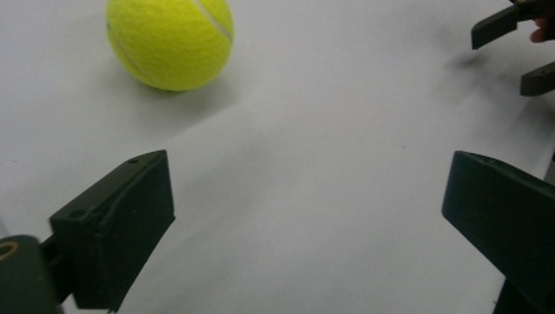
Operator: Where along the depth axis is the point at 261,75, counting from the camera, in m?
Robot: about 0.209 m
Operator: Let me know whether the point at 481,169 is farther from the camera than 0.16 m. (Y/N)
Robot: N
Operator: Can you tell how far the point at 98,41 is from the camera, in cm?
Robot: about 18.1 cm
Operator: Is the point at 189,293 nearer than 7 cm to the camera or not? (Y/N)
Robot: N
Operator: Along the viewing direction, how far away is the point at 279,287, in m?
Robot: about 0.152 m
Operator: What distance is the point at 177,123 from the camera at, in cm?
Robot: about 17.4 cm
